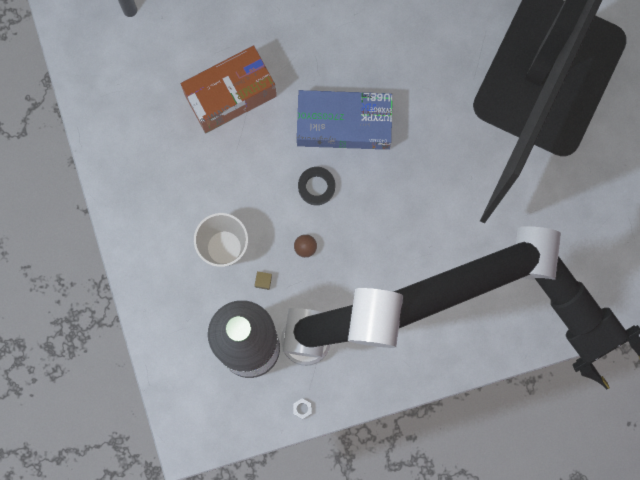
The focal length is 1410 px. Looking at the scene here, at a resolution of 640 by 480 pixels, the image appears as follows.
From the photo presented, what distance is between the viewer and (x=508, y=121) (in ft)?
6.857

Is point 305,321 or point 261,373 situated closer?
point 305,321

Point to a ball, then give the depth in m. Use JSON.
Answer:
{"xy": [305, 246], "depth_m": 2.036}

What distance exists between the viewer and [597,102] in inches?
82.47

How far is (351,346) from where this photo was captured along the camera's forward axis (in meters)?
2.049

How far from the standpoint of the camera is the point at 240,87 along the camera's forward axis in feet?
6.669

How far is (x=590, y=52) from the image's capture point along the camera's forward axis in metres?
2.106

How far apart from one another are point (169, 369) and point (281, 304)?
188mm

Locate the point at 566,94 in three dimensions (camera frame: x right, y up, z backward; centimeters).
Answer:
(36.7, 21.7, -209.6)

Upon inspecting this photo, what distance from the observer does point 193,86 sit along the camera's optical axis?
2033mm

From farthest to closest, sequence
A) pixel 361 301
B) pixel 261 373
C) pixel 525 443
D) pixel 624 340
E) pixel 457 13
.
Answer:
pixel 525 443
pixel 457 13
pixel 261 373
pixel 624 340
pixel 361 301

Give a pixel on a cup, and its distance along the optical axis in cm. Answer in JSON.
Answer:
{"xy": [220, 239], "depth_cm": 206.8}

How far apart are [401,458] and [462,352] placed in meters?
0.811

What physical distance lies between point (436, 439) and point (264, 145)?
955mm

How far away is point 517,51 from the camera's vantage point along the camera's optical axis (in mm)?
2106

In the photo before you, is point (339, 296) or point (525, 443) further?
point (525, 443)

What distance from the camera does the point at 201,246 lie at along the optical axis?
6.635 ft

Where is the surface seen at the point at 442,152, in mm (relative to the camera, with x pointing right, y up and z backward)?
(182, 130, -2093)

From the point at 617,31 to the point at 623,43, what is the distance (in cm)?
2.0
